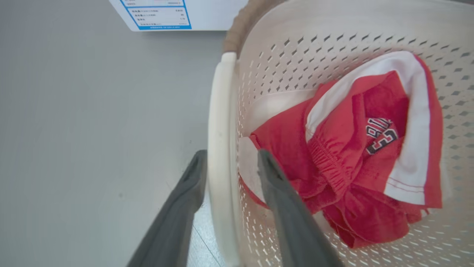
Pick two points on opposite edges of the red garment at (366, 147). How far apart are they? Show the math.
Real span: about 16.9 cm
Edge pixels: (325, 83), (415, 222)
Span in pixels = sqrt((415 - 325)^2 + (222 - 83)^2) = 166 px
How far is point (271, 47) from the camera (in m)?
0.16
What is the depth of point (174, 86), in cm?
24.0
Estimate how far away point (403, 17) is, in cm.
14.3
